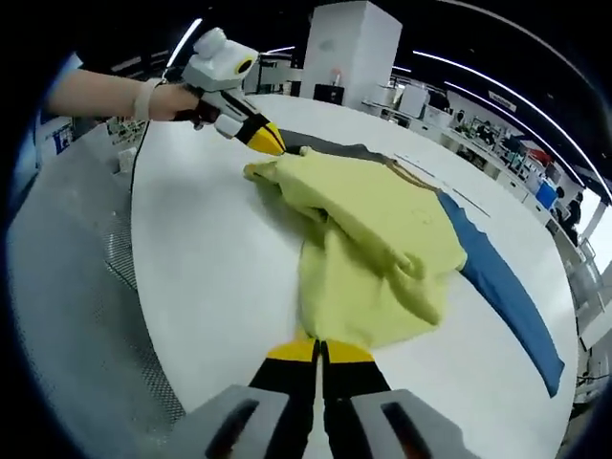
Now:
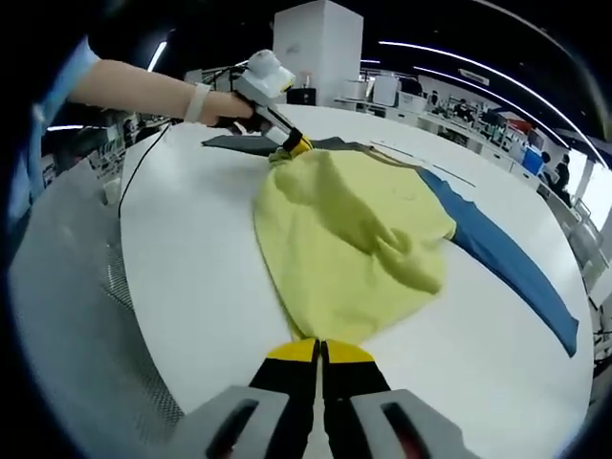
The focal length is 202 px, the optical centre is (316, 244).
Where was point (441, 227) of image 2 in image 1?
[452, 256]
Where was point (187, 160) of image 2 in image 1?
[208, 144]
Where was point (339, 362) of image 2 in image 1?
on the gripper
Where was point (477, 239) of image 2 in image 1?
[485, 274]
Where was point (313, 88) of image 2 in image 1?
[342, 87]
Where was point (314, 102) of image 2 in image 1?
[340, 102]
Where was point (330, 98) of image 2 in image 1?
[357, 99]
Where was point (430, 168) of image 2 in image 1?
[450, 192]
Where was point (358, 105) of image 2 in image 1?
[383, 111]
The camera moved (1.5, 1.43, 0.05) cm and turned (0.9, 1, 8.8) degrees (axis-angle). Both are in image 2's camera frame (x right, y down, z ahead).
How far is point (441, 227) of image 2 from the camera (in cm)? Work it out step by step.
In image 1: (452, 256)
Lens distortion: too large to triangulate
Depth by eye ≈ 19.5 cm
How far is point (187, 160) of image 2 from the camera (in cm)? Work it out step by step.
In image 1: (208, 144)
Lens distortion: too large to triangulate
Depth by eye ≈ 37.5 cm
